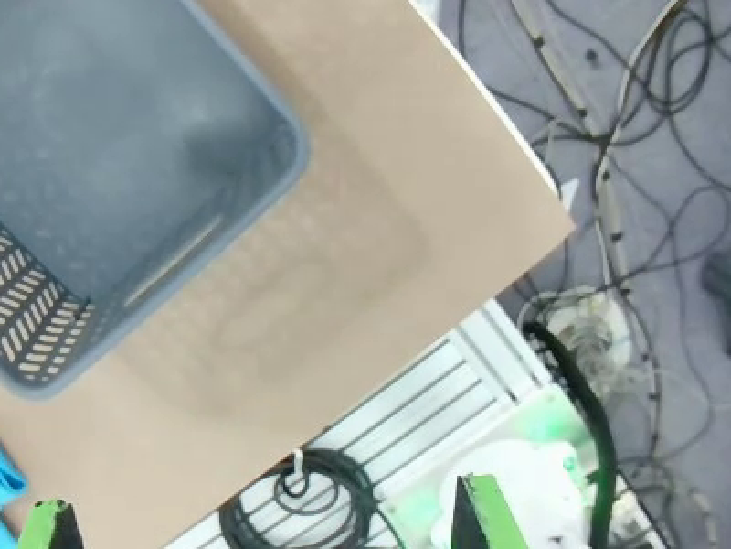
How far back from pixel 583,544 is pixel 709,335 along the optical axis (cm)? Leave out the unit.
96.4
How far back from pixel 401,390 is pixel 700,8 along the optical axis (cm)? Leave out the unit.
61.6
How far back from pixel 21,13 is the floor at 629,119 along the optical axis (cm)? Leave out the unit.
96.4
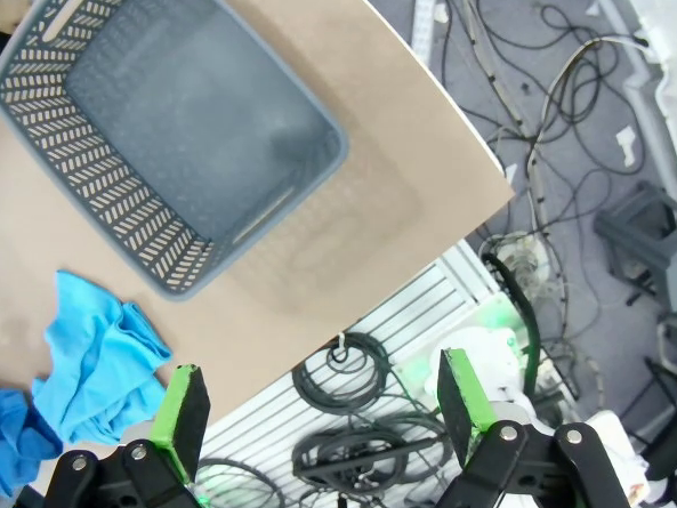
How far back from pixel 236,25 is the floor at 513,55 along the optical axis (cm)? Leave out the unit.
78.0
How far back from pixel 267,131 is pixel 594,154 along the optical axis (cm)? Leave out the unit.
86.0
